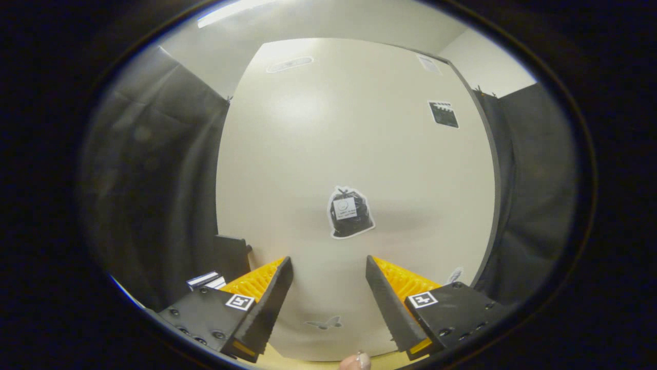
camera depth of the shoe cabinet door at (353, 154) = 158 mm
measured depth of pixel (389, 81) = 164 mm
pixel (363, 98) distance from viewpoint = 164 mm
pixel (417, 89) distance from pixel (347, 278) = 267 mm
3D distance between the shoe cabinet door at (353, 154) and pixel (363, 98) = 84 mm
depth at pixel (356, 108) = 163 mm
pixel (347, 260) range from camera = 148 mm
